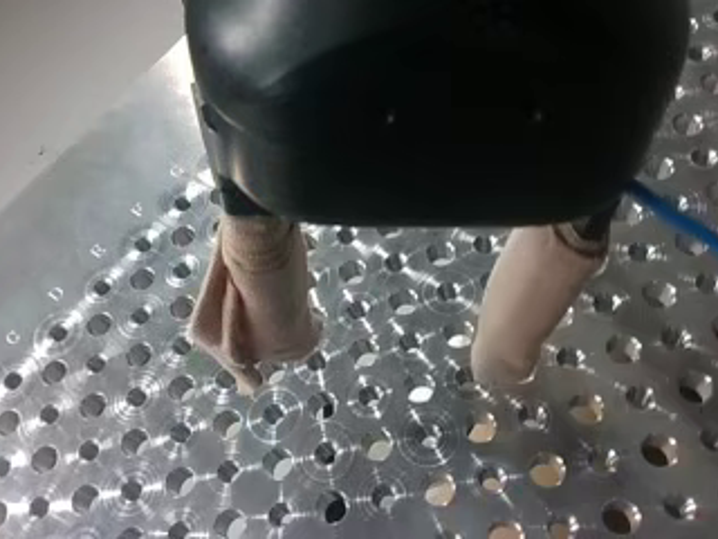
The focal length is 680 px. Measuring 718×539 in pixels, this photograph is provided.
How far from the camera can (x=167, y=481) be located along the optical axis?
0.192 metres

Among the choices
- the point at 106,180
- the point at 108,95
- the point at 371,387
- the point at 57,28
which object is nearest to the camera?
the point at 371,387

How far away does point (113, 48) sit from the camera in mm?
301

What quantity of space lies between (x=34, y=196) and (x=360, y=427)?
0.159 meters

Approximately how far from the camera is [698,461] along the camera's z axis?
16.9cm

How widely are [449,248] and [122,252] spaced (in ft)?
0.373

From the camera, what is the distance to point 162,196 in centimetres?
24.8

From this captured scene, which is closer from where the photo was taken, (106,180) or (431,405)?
(431,405)

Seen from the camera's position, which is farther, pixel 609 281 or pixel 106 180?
pixel 106 180

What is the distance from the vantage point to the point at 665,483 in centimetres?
16.7

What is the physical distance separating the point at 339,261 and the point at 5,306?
0.118 m

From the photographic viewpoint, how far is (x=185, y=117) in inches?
10.50

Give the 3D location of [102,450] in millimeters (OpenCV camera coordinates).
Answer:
(-76, 53, 201)

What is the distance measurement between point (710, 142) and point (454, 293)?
0.308 feet

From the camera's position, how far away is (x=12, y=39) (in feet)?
1.045

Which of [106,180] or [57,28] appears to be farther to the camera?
[57,28]

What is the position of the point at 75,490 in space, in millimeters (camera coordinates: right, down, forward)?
(-82, 64, 196)

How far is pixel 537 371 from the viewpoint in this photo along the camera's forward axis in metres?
0.188

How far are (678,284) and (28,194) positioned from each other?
22.9cm

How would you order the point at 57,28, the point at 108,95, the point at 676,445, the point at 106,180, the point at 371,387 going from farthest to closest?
1. the point at 57,28
2. the point at 108,95
3. the point at 106,180
4. the point at 371,387
5. the point at 676,445

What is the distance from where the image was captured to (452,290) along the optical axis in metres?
0.206

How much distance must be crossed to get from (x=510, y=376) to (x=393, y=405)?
0.043 m

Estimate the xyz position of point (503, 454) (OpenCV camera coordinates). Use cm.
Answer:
(3.8, 4.9, 17.8)
